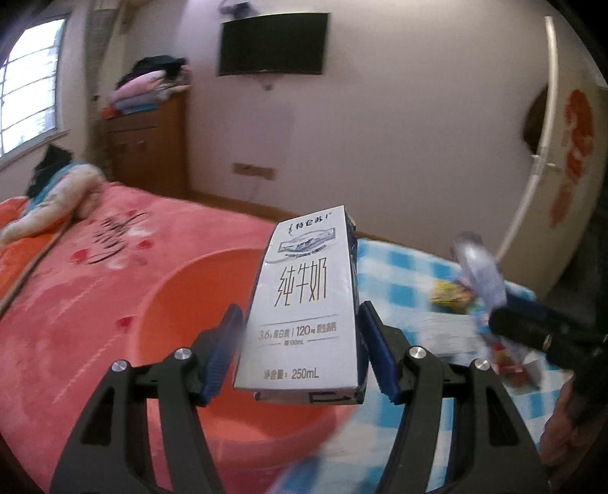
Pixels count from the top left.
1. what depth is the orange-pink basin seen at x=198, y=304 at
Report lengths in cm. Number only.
25
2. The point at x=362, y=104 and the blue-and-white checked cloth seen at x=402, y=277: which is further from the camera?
point at x=362, y=104
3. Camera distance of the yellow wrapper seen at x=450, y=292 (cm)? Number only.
37
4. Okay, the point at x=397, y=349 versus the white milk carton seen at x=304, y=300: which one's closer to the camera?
point at x=397, y=349
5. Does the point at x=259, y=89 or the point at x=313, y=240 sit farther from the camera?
point at x=259, y=89
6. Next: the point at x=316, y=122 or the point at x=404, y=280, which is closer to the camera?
point at x=404, y=280
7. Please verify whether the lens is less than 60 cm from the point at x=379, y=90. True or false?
False
